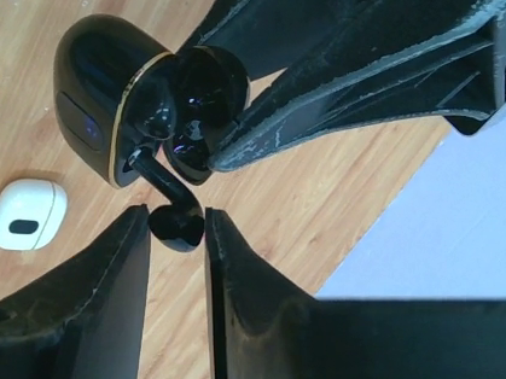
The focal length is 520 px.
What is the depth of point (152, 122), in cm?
13.7
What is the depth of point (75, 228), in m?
0.391
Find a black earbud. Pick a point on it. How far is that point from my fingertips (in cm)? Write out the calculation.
Where the fingertips would meet: pixel (174, 221), depth: about 14.9 cm
Black earbud: pixel (176, 219), depth: about 14.4 cm
Forward = object depth - fingertip depth = 14.4 - 14.9 = -0.5 cm
Right of the fingertips: about 0.1 cm
Down from the fingertips: about -0.1 cm
Total distance = sqrt(forward^2 + right^2 + down^2) = sqrt((-0.5)^2 + 0.1^2 + (-0.1)^2) = 0.5 cm
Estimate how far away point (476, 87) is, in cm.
17.6
